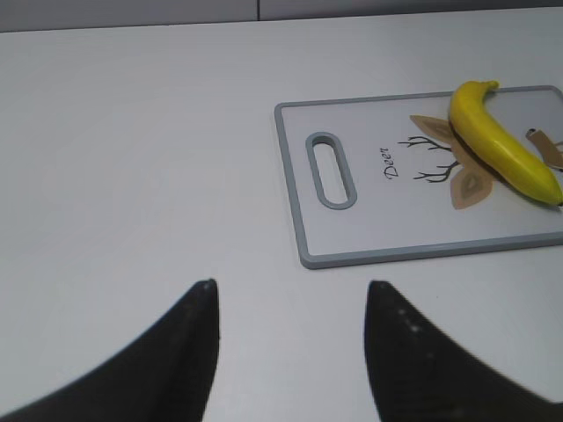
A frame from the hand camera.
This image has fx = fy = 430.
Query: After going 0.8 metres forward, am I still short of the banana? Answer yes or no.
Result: no
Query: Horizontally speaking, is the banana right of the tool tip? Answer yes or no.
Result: yes
